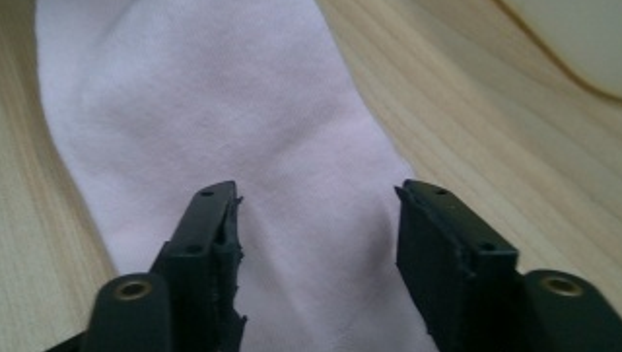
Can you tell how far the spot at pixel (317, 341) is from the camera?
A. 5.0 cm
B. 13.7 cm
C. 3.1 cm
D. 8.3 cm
D
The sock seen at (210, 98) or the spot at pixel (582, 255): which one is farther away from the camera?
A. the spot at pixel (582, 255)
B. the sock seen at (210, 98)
A
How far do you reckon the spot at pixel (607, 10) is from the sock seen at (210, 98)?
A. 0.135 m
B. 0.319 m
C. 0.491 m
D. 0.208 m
A
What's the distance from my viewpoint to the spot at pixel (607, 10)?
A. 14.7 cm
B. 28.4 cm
A
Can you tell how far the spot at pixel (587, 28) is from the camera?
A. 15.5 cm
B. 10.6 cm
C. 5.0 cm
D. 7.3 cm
A
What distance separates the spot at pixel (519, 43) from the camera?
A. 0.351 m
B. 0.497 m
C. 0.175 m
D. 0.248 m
C
